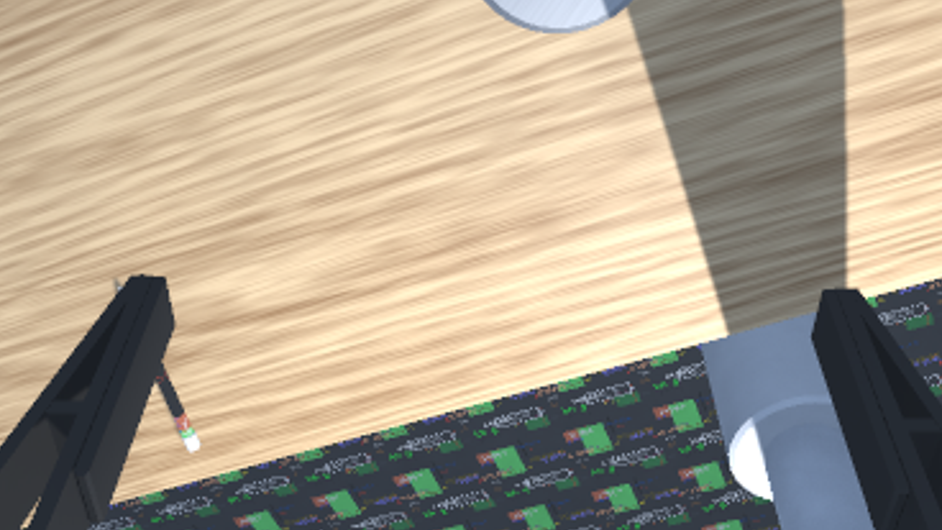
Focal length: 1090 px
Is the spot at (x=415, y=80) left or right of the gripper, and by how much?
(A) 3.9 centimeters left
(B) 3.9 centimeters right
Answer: (A) 3.9 centimeters left
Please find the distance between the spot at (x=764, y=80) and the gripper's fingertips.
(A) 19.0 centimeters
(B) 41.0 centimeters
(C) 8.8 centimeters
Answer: (B) 41.0 centimeters
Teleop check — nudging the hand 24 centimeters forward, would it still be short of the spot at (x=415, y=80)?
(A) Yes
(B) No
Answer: (A) Yes
